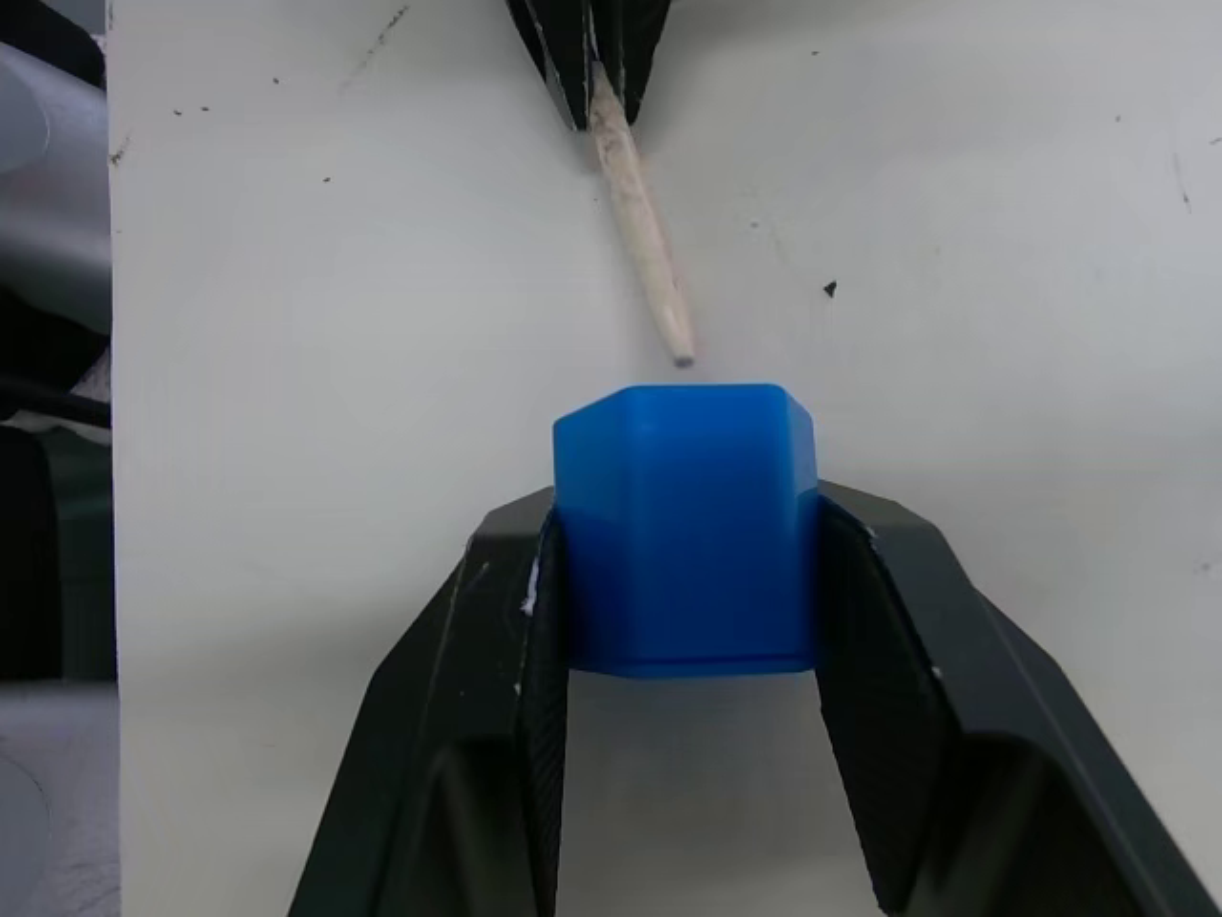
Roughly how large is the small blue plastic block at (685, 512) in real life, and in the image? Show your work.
Real size ≈ 3.0 cm
Edges: (685, 384), (685, 675)
Apparent size = 675 - 384 = 291 px
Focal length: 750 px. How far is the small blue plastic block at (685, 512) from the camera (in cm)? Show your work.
Depth = focal length × real size / apparent size = 750 × 3.0 / 291 = 7.7 cm
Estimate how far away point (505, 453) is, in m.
0.106
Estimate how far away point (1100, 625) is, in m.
0.101
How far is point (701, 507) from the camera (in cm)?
7.7
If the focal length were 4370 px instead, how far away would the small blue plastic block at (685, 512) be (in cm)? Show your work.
Depth = focal length × real size / apparent size = 4370 × 3.0 / 291 = 45.1 cm
